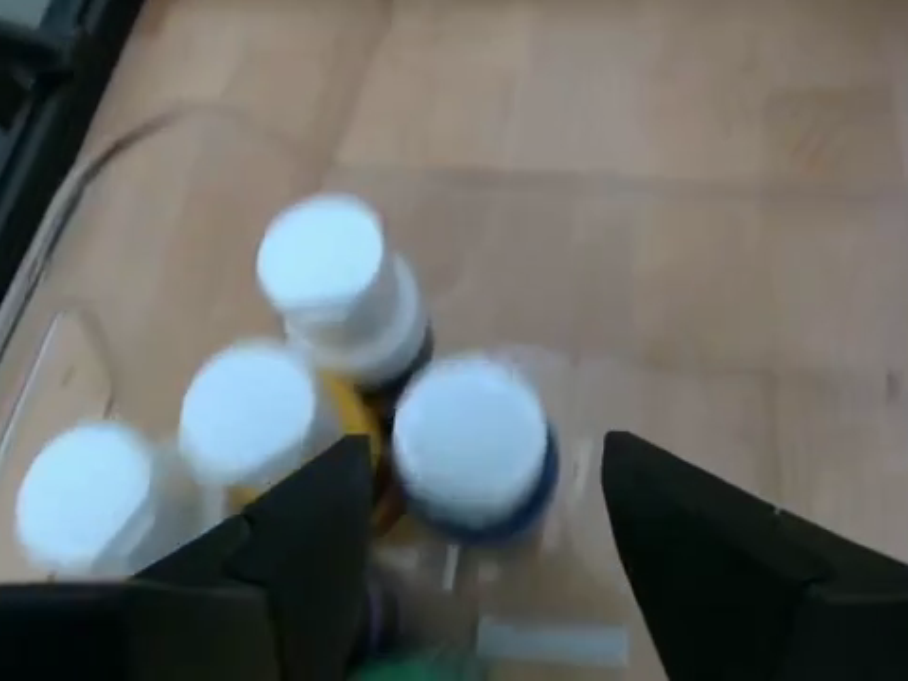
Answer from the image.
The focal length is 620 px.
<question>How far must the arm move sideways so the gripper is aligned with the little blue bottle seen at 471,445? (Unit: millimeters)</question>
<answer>Left: 3mm</answer>
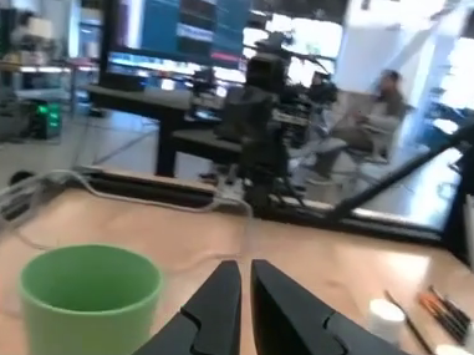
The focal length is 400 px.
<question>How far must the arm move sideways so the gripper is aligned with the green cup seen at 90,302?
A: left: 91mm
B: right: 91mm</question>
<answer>A</answer>
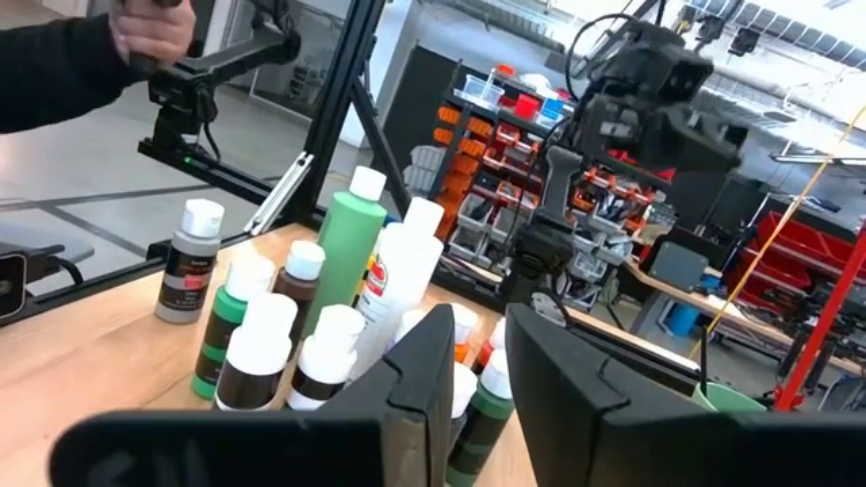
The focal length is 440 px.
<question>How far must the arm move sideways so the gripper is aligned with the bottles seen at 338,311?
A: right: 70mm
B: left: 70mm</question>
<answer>B</answer>
